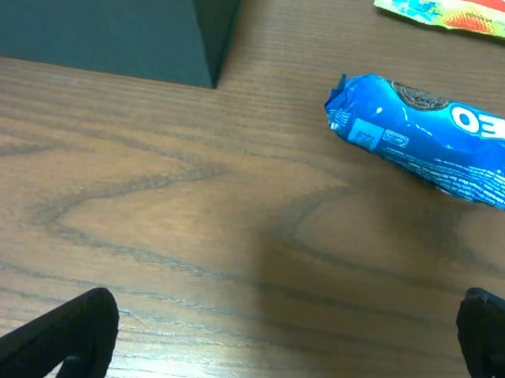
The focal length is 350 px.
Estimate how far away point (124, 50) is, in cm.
21.8
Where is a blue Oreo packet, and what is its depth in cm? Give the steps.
Position in the image: (480, 156)
Edges: (470, 200), (499, 117)
Apparent span = sqrt((499 - 470)^2 + (200 - 117)^2) = 88 px
Real span ≈ 5.0 cm
Depth = focal length * real span / apparent span = 350 * 5.0 / 88 = 19.9 cm
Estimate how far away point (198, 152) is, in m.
0.225
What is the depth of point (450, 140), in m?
0.192
